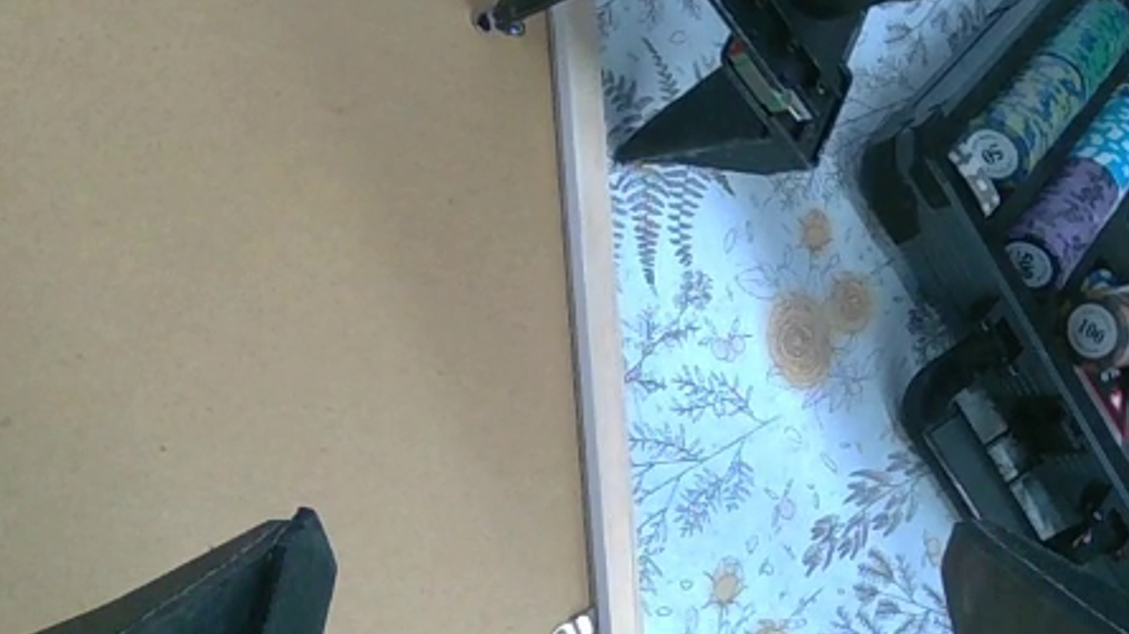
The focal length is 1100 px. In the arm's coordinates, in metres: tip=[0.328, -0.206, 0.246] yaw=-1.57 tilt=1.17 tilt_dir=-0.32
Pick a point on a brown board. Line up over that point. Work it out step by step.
Brown board: pixel (64, 178)
Spot straight below the gripper: (189, 572)
Gap right in the image ≈ -0.046 m
Gap up in the image ≈ 0.116 m
Image right, in the arm's axes = (cos(yaw), sin(yaw)) = (cos(-1.57), sin(-1.57)) = (0.001, -1.000)
Image up, in the arm's axes = (-sin(yaw), cos(yaw)) = (1.000, 0.001)
Move = gap right × image right + gap up × image up = -0.046 × (0.001, -1.000) + 0.116 × (1.000, 0.001) = (0.116, 0.046) m
Goal = tip + move = (0.328, -0.206) + (0.116, 0.046) = (0.444, -0.160) m
Length of the move = √(0.116² + 0.046²) = 0.125 m
Lined up before the move (within 0.02 m)? 0.125 ≥ 0.02, so no
